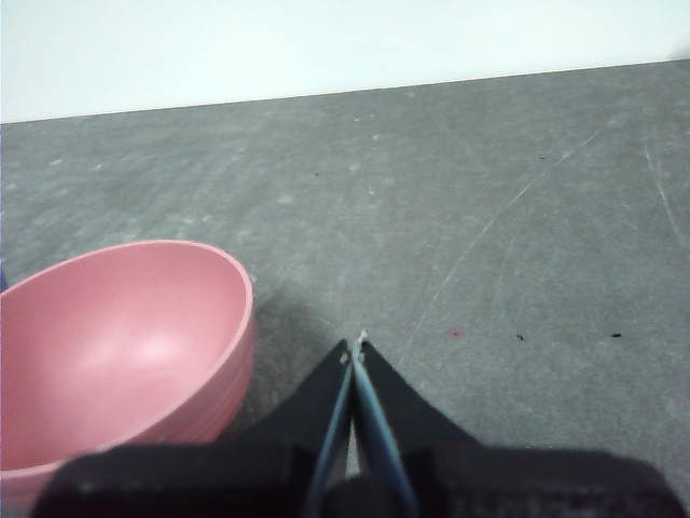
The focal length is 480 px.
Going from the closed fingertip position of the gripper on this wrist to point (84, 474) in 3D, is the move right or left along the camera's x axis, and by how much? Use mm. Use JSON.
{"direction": "left", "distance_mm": 29}

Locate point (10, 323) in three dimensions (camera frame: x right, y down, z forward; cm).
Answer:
(-17.9, 3.4, 25.3)

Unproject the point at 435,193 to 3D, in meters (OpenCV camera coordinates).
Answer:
(0.074, -0.058, 0.444)

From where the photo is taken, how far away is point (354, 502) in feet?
0.215

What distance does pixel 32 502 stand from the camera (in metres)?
0.167

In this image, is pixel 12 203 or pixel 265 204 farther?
pixel 12 203

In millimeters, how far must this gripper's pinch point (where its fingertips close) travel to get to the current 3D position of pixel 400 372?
153

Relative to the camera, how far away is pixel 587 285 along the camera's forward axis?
0.317 metres

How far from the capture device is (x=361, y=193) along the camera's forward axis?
0.463m

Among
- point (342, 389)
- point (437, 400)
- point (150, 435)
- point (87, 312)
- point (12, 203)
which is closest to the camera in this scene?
point (342, 389)

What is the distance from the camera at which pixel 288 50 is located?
2.381 ft

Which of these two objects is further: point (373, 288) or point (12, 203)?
point (12, 203)

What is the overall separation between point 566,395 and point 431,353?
0.074m

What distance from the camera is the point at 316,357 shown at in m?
0.298

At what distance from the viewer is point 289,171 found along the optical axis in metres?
0.528

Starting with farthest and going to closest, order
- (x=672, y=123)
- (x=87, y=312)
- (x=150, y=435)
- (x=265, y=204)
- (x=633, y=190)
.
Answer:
(x=672, y=123)
(x=265, y=204)
(x=633, y=190)
(x=87, y=312)
(x=150, y=435)

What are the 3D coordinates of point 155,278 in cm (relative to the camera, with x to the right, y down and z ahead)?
(-11.8, 1.3, 29.1)

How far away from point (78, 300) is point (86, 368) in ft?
0.129

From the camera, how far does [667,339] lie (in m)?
0.273

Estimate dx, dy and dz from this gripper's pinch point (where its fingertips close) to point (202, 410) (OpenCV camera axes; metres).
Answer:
(-0.060, 0.035, 0.060)

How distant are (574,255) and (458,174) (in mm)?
159

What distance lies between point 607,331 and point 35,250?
0.474m

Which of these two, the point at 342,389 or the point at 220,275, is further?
the point at 220,275

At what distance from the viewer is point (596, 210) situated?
1.265ft

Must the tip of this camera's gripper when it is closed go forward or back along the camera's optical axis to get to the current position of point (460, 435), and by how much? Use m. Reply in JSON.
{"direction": "back", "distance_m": 0.050}

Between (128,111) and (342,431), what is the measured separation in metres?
0.837

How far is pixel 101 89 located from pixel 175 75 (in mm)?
130
